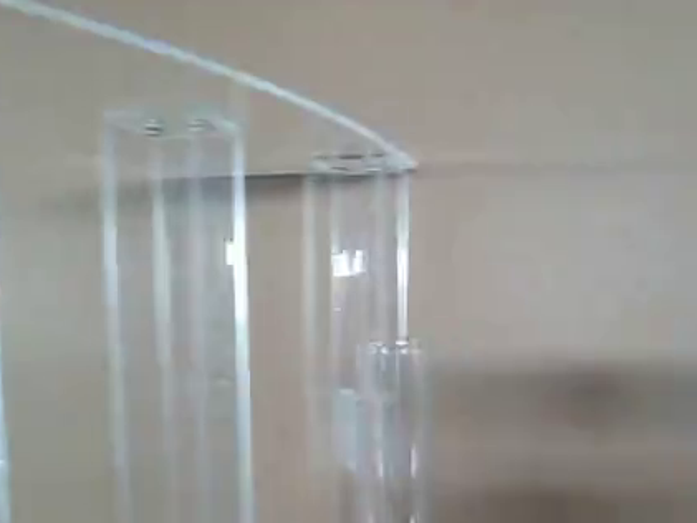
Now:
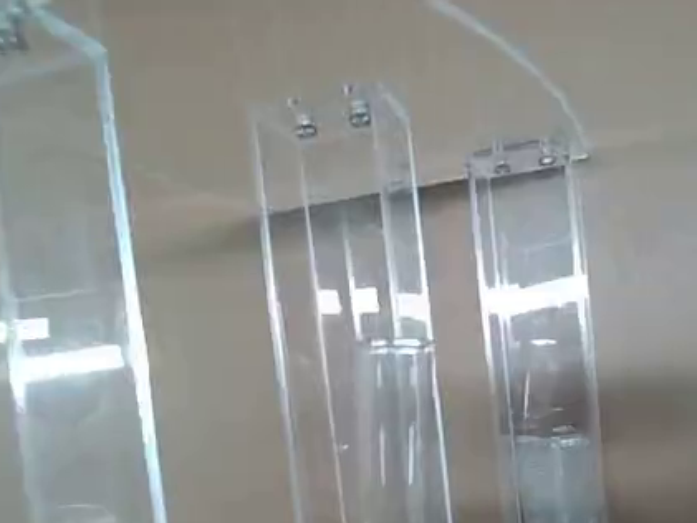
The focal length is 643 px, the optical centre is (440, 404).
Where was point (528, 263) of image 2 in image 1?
[358, 250]
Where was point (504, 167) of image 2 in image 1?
[339, 169]
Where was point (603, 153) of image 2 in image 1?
[423, 166]
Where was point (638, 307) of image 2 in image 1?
[439, 295]
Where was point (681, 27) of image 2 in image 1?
[491, 71]
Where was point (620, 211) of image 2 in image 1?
[432, 215]
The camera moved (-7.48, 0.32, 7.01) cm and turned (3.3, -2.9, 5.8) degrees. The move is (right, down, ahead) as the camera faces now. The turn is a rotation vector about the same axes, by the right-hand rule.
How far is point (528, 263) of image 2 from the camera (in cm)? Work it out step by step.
Same point in image 1: (358, 250)
Lens distortion: small
With the camera's turn undone = (358, 250) rotated by (-3.3, 2.9, -5.8) degrees = (379, 297)
Shift in x = 379 - 528 = -149 px
Pixels from centre = 379 - 440 = -61 px
Depth = (focal length * move right - pixels from centre * move ahead) / shift = (643 * (-7.48) - (-61) * 7.01) / (-149) = (-4809.64 - (-427.61)) / (-149) = -4382.03 / (-149) = 29.4 cm
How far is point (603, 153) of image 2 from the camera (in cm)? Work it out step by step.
Same point in image 1: (423, 166)
Lens distortion: small
With the camera's turn undone = (423, 166) rotated by (-3.3, 2.9, -5.8) degrees = (434, 209)
Shift in x = 434 - 603 = -169 px
Pixels from centre = 434 - 440 = -6 px
Depth = (focal length * move right - pixels from centre * move ahead) / shift = (643 * (-7.48) - (-6) * 7.01) / (-169) = (-4809.64 - (-42.06)) / (-169) = -4767.58 / (-169) = 28.2 cm
